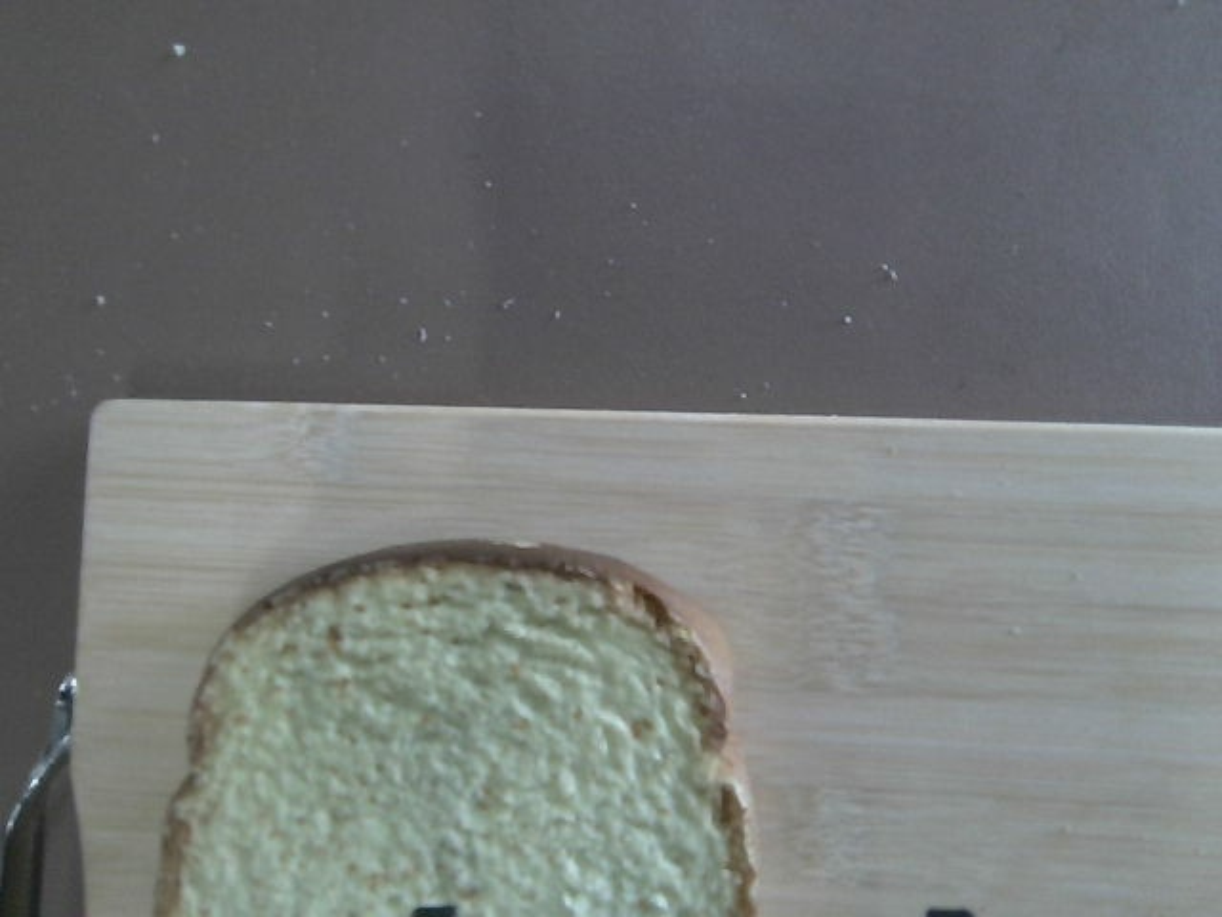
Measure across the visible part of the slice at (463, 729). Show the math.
Physical size ≈ 10.0 cm
Edges: (191, 729), (726, 729)
Size in pixels = 726 - 191 = 535 px
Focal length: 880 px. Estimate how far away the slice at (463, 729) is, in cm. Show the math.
Distance from the camera = focal length · physical size / size in pixels = 880 · 10.0 / 535 = 16.4 cm
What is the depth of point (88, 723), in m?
0.18
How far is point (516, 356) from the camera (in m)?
0.20
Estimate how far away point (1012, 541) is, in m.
0.17
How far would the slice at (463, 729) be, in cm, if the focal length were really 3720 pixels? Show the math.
Distance from the camera = focal length · physical size / size in pixels = 3720 · 10.0 / 535 = 69.5 cm
